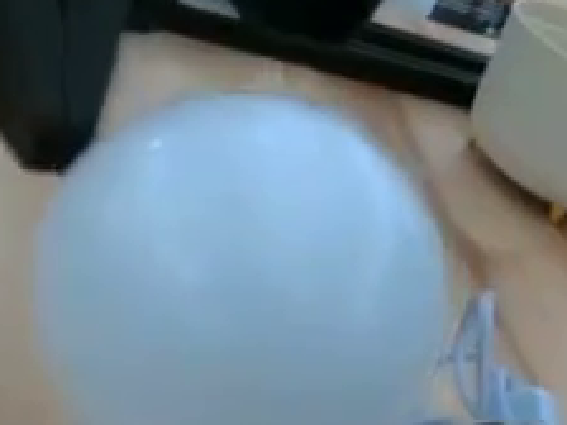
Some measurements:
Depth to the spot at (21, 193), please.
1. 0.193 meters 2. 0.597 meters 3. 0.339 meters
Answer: 3.
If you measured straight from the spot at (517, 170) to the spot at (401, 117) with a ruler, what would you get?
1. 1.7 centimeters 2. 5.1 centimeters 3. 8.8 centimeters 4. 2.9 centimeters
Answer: 3.
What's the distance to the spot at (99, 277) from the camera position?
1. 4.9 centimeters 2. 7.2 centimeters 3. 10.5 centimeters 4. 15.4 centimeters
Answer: 3.
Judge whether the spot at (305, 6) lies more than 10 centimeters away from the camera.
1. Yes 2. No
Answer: 1.
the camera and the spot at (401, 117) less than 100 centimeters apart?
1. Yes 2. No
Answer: 1.
